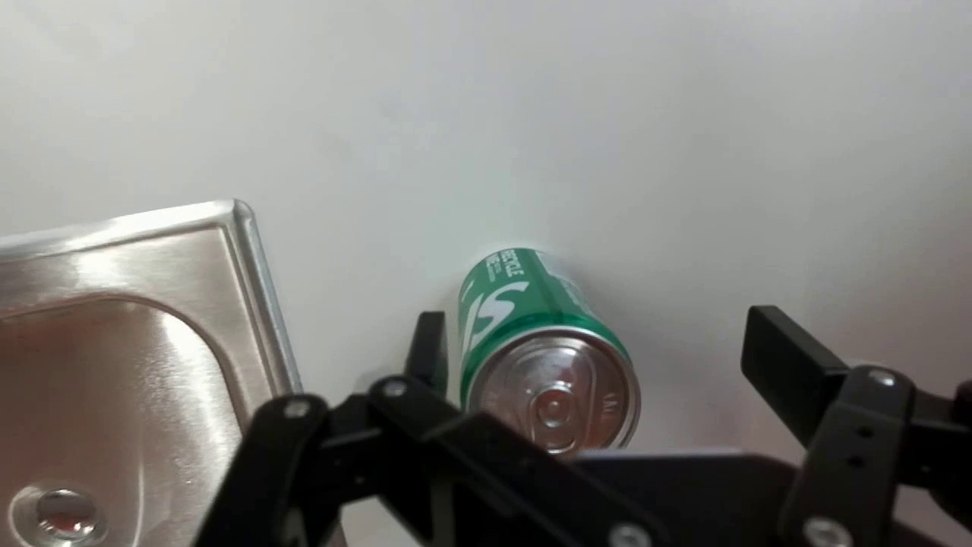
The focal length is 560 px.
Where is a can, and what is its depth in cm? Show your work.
Location: (516, 305)
Edge pixels: (462, 352), (627, 350)
Apparent span = √((627 − 462)² + (352 − 350)²) = 165 px
Real span ≈ 5.5 cm
Depth = focal length × real span / apparent span = 560 × 5.5 / 165 = 18.7 cm
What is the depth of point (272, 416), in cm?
10.6
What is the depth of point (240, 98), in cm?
24.3
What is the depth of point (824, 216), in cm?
27.5
